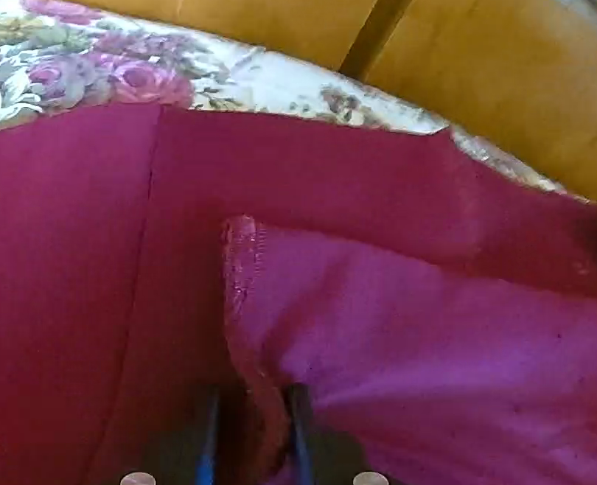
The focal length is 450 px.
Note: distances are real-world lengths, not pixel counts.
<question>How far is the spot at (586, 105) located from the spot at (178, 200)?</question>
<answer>About 39.9 cm</answer>
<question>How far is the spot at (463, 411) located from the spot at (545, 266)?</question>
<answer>About 11.4 cm</answer>
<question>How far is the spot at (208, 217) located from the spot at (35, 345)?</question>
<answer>About 6.8 cm</answer>
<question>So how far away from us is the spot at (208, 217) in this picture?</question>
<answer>About 14.6 cm</answer>
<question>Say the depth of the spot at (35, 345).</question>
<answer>About 10.4 cm</answer>
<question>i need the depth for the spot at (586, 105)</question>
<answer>About 35.7 cm</answer>
